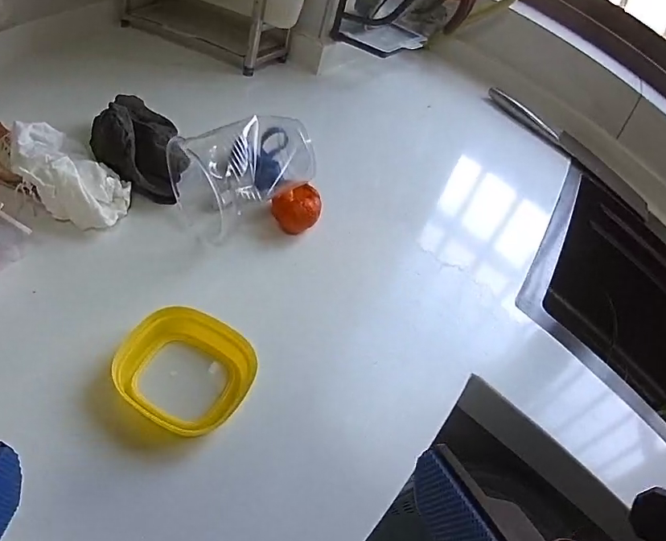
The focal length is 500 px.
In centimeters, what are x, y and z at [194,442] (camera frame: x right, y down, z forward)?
(-7.1, 9.1, 24.1)

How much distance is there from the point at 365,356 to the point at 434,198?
20.9cm

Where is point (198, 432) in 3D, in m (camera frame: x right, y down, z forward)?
(-0.067, 0.083, 0.235)

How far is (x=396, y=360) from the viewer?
321 mm

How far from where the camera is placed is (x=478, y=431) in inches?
14.10

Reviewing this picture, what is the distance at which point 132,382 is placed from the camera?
0.250 m

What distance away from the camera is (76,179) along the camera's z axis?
0.971 feet

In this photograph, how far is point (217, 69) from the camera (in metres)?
0.530

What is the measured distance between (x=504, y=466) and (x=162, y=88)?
48.2 cm

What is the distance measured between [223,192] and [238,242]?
0.038m

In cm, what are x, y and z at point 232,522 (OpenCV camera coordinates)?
(-4.5, 12.5, 22.0)

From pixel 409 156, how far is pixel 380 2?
191 mm

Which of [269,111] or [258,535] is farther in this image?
[269,111]

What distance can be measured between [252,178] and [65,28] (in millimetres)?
394

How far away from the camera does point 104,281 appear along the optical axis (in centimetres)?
29.1

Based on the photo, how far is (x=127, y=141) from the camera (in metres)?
0.323

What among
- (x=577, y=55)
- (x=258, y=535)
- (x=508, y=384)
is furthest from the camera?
(x=577, y=55)

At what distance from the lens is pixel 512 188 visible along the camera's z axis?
0.535 metres

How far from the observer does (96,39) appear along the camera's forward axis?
525 mm

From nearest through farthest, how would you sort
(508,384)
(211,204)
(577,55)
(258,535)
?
(258,535), (508,384), (211,204), (577,55)

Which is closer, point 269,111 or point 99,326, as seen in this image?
point 99,326

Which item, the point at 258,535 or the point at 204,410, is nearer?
the point at 258,535

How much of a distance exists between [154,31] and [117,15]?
68 mm
